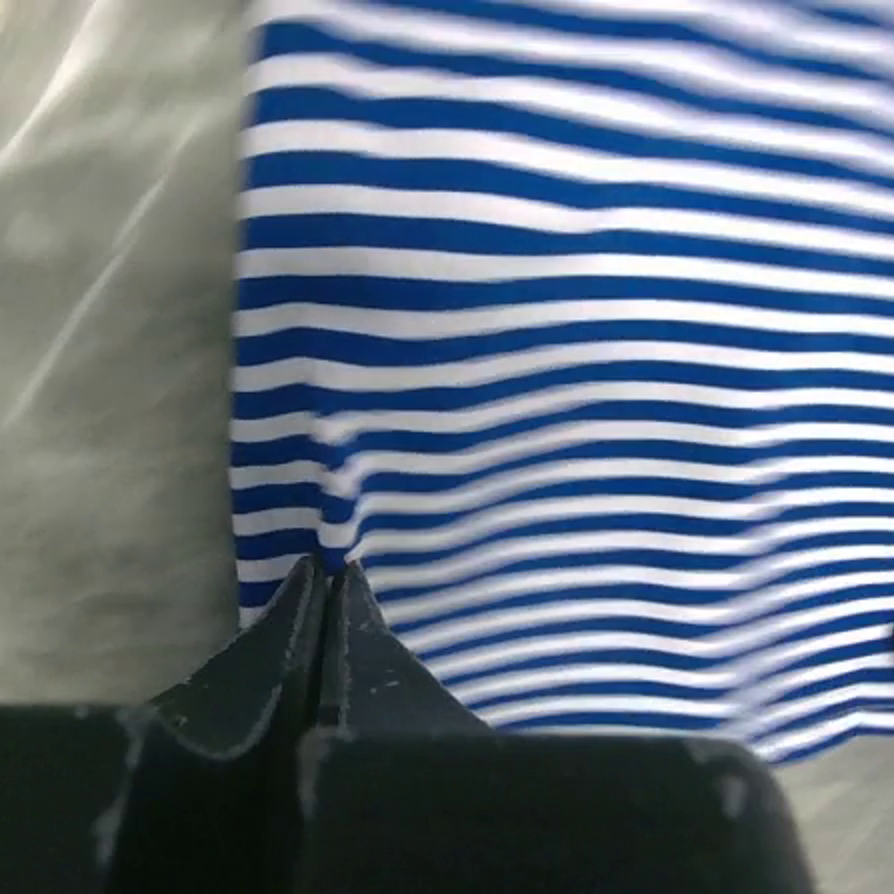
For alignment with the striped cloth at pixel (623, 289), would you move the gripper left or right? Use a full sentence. To line up with the striped cloth, the gripper must shift right.
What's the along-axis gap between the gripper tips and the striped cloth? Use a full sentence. The striped cloth lies ahead of the gripper tips, along the gripper axis, by 0.060 meters.
